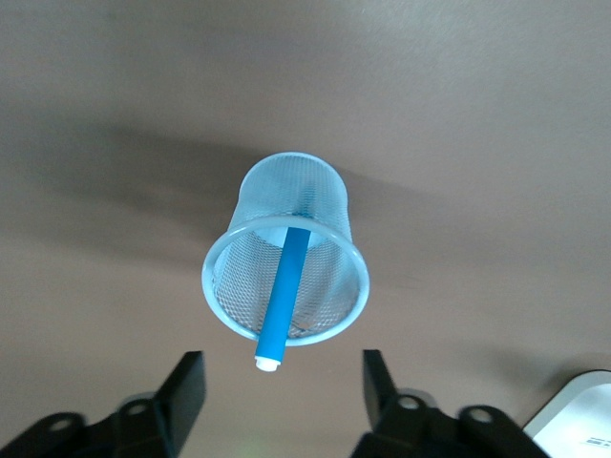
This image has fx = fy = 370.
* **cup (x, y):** (309, 205)
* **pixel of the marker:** (284, 298)
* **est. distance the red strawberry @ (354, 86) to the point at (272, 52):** not in frame
